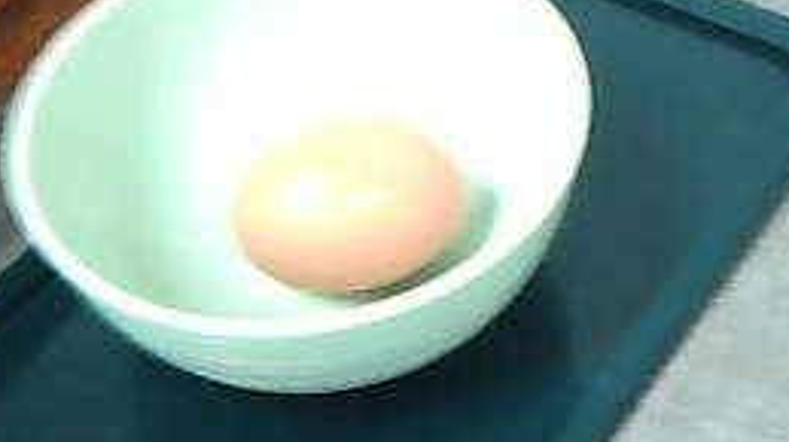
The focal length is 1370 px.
How wide is the egg seen at <351, 199> from the gripper's point of view? 5.6 cm.
The egg seen at <351, 199> from the pale mint-green bowl seen at <251, 38>, distance? 6.0 cm.
Estimate how far from the lens the egg seen at <351, 199> is. 32.4 cm.
Please report the distance between the lens and the pale mint-green bowl seen at <251, 38>. 35.2 cm.
